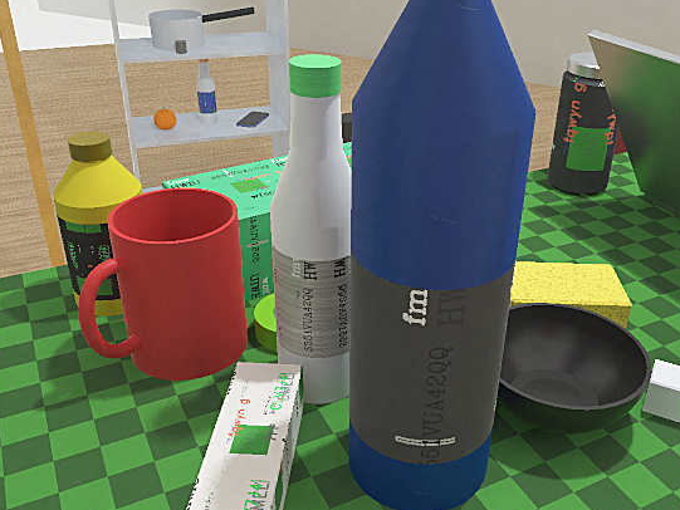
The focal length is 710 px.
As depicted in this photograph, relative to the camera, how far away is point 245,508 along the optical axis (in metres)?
0.376

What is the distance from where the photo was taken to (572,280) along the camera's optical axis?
1.877 ft

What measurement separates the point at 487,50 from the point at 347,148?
15.97 inches

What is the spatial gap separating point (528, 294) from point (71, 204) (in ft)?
1.169

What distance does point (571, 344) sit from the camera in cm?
52.1

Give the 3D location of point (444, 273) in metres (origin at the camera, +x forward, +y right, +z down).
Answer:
(0.333, 0.049, 0.009)

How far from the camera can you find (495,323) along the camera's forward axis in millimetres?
363

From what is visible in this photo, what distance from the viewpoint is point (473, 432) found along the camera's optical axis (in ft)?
1.293

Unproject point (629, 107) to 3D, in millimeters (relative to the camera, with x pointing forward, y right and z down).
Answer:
(684, 287, -146)

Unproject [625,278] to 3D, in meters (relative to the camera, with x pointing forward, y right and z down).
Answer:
(0.641, 0.264, 0.022)

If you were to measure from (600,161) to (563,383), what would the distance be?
0.351 m

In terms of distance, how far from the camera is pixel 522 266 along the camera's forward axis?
0.592 meters

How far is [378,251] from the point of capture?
342mm

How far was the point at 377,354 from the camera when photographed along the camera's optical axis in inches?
14.64

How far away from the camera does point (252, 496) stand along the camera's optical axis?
38.3cm

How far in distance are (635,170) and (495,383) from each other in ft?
1.551
